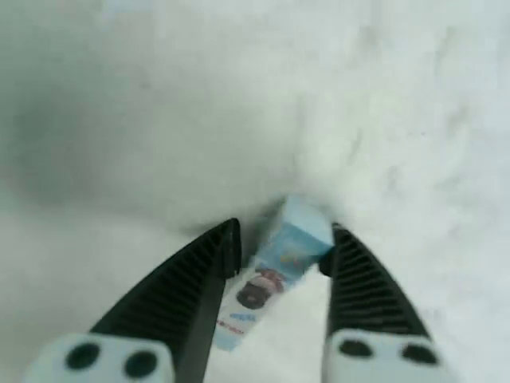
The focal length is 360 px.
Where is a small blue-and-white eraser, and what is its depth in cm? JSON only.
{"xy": [275, 263], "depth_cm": 12.9}
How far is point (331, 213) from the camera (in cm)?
15.1
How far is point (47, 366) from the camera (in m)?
0.070
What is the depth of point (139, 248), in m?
0.157
